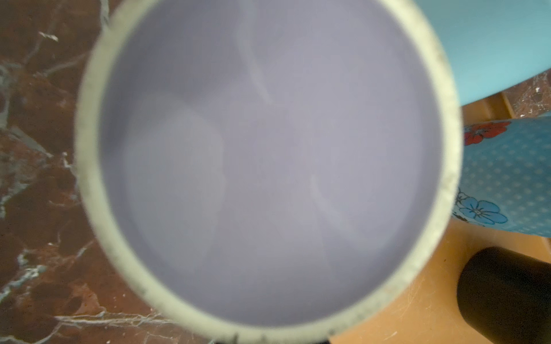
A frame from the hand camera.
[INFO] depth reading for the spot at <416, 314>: 7 inches
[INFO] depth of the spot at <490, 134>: 6 inches
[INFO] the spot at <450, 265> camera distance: 7 inches
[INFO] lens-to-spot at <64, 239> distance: 6 inches
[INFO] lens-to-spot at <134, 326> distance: 6 inches
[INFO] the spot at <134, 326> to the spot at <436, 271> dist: 11 inches
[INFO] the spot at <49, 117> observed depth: 6 inches
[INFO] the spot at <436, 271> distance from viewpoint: 7 inches
